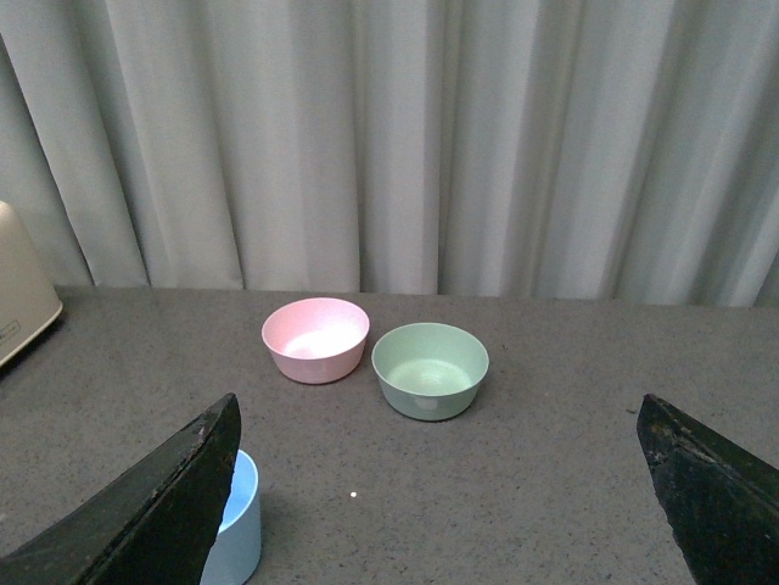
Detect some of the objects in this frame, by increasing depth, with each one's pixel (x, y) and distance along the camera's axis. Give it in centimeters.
light blue cup: [234, 556]; 31.5 cm
green bowl: [424, 371]; 54.3 cm
beige plastic appliance: [29, 302]; 57.0 cm
white curtain: [628, 150]; 59.3 cm
pink bowl: [314, 340]; 59.6 cm

